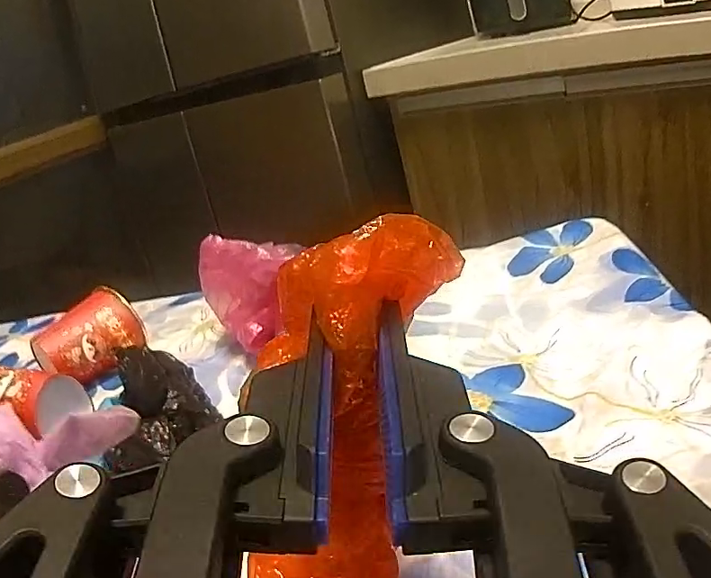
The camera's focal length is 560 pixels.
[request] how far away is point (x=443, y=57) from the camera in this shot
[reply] Approx. 84.6 centimeters
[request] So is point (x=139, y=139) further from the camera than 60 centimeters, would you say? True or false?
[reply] True
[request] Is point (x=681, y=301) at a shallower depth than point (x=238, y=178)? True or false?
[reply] True
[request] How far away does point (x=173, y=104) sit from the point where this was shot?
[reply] Approx. 105.5 centimeters
